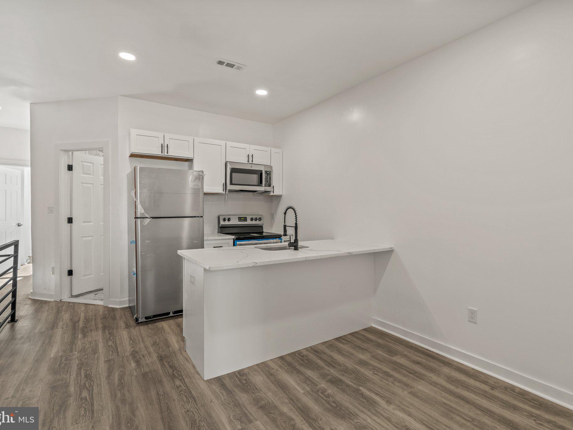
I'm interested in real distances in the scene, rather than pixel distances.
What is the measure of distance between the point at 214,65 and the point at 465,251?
282 cm

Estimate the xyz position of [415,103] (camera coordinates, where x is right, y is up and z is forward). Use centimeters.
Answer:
(120, 103, 275)

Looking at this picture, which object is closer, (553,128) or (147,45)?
(553,128)

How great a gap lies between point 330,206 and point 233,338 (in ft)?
6.79

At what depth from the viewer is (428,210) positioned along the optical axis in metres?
2.64

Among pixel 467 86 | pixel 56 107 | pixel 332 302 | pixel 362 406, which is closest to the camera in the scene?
pixel 362 406

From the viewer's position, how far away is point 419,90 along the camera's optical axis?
2.72 m

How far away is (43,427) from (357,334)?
241cm

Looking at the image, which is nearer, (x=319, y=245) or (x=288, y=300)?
(x=288, y=300)

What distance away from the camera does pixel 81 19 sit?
2.20 m

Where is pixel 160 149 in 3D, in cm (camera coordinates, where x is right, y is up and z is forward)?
(-158, 82, 377)

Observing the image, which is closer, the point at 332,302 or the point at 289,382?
the point at 289,382

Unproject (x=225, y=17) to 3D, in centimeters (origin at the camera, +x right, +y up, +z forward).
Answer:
(-44, 144, 219)

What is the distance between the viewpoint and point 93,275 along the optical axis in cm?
437

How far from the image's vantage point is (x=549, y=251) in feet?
6.38

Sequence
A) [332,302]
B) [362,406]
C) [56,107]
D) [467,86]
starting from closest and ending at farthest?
[362,406] < [467,86] < [332,302] < [56,107]

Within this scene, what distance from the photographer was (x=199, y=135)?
431cm

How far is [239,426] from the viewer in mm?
1681

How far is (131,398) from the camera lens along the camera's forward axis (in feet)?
6.33

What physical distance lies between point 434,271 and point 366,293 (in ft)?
2.50

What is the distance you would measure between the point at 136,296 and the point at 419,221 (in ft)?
9.86

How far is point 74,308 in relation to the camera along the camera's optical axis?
368 centimetres

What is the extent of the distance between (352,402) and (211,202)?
329 cm
